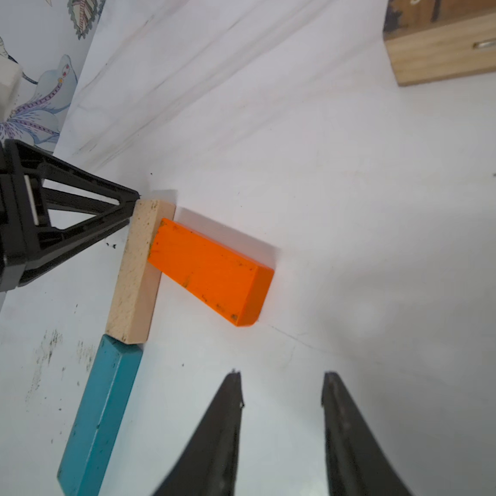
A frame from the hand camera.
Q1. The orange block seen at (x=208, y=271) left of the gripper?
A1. Yep.

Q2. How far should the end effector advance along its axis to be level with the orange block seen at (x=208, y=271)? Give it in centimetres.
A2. In the pointing direction, the distance still to close between the jaws and the orange block seen at (x=208, y=271) is 5.9 centimetres.

